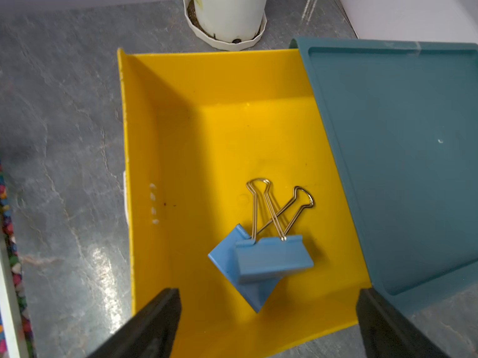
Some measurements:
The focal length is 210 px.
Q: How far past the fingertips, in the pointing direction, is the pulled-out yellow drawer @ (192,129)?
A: 5.2 inches
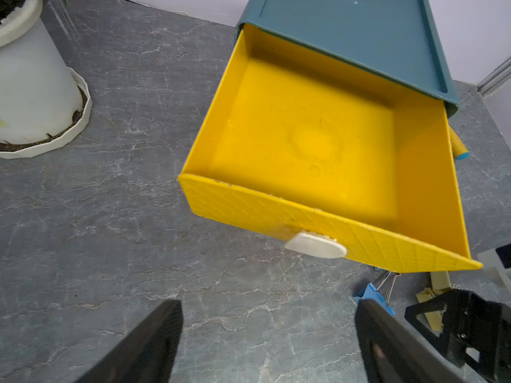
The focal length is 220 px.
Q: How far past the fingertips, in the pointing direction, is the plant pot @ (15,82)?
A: 8.3 inches
